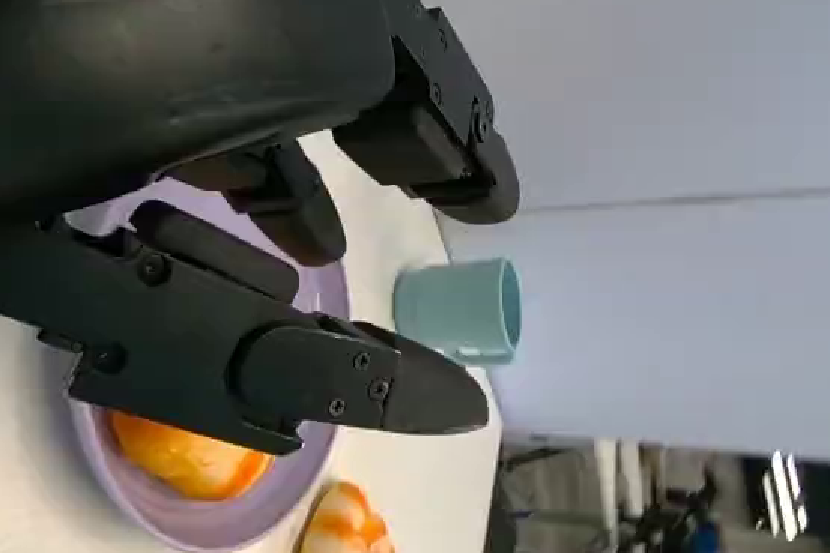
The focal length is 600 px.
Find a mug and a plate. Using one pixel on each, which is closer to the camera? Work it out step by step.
Mug: at (463, 310), depth: about 46.5 cm
Plate: at (223, 523), depth: about 27.1 cm
Comparison: 27.1 < 46.5
Closer to the camera: plate
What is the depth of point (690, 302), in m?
0.56
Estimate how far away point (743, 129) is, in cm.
44.1
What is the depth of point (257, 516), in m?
0.29
